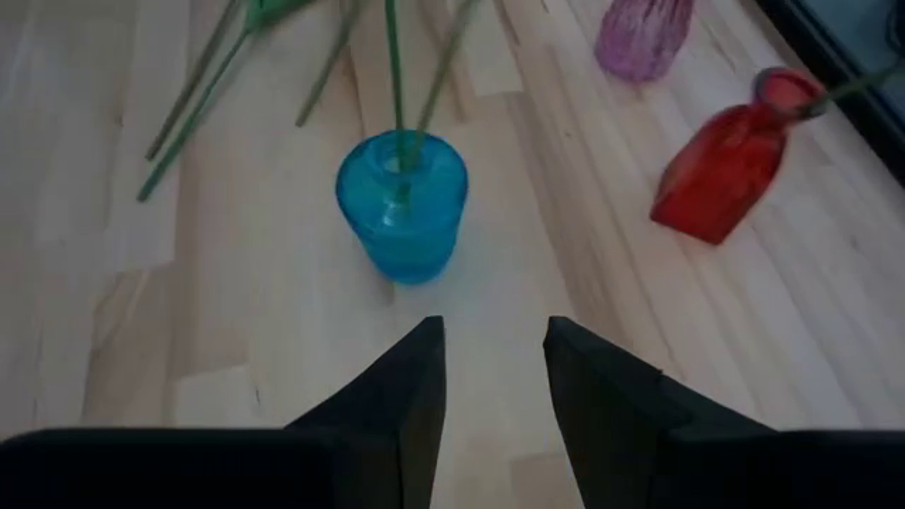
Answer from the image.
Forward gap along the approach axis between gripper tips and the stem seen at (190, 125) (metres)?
0.264 m
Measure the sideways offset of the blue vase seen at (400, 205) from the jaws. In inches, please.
Left 1.5 in
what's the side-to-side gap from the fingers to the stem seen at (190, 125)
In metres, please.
Left 0.215 m
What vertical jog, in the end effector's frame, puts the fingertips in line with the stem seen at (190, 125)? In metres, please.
Up 0.027 m
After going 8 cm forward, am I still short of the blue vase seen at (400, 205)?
Yep
